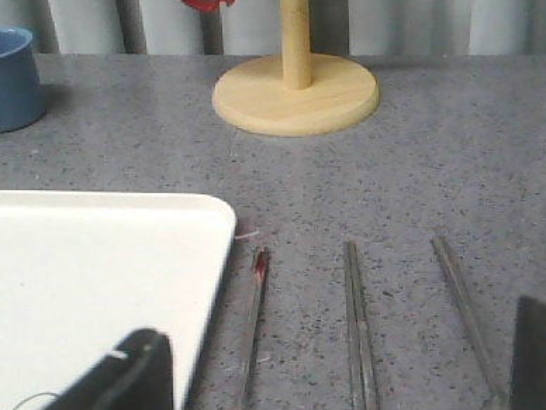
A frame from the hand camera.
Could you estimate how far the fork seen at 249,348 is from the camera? Around 0.375 metres
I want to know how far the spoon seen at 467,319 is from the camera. Around 0.378 metres
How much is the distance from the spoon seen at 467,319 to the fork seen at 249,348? Around 0.121 metres
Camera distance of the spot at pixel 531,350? Around 0.103 metres
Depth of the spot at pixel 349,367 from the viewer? Around 0.361 metres
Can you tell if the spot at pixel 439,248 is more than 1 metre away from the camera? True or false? False
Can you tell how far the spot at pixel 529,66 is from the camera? Around 0.646 metres
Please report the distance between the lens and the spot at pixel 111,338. Around 0.391 metres
